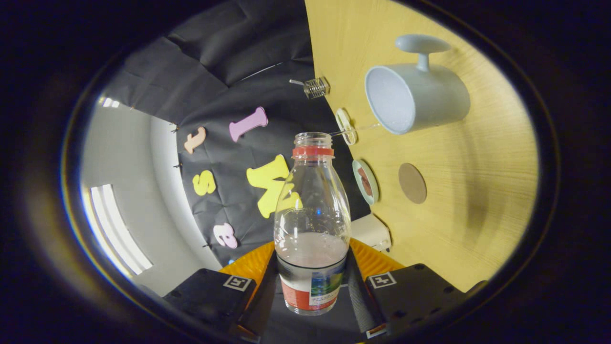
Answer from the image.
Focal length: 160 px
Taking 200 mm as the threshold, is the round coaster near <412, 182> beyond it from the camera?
yes
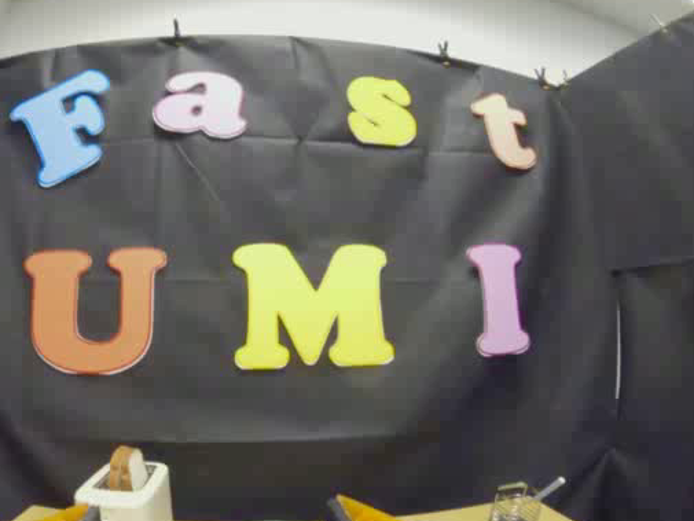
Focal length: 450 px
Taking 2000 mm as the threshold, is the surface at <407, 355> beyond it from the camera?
no
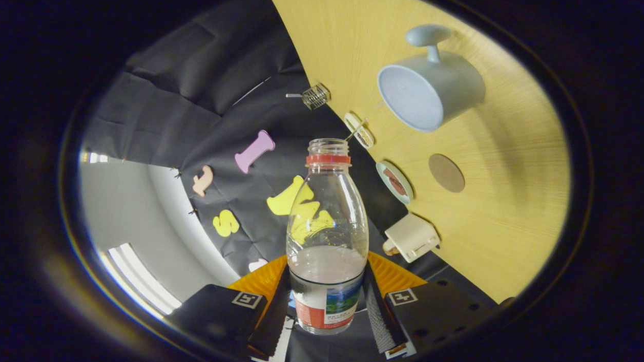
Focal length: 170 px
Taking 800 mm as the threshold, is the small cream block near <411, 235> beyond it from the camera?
no
